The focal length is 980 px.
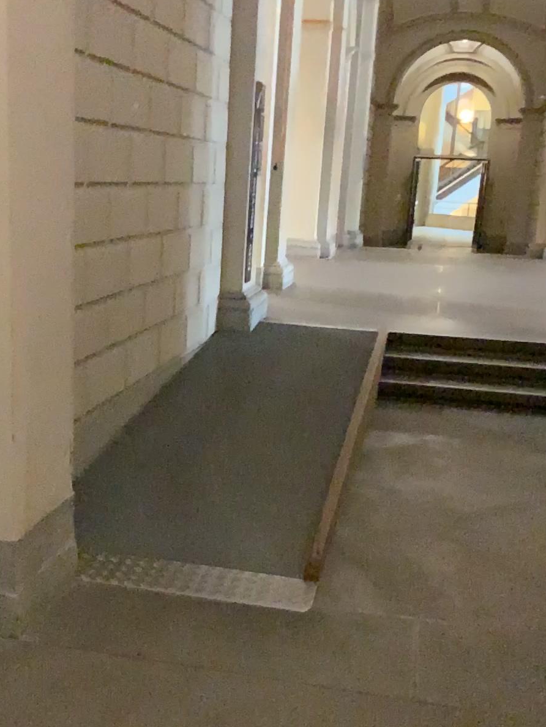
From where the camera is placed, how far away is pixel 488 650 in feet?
11.1

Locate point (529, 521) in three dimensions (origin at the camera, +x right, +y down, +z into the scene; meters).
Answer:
(1.24, 0.77, 4.73)

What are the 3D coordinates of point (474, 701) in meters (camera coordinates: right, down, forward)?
(0.63, 1.06, 3.03)

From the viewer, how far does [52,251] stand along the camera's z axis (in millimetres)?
3230

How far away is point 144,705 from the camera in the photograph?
287 cm

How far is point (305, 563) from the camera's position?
3951mm

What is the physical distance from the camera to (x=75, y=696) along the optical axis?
2889 mm

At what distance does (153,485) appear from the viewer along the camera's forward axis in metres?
4.59

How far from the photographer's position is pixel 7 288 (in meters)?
3.11

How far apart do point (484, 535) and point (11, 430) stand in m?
2.31

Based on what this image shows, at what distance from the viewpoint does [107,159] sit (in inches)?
189

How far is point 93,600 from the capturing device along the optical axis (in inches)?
141

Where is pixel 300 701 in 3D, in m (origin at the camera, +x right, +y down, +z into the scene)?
(0.09, 1.04, 2.96)
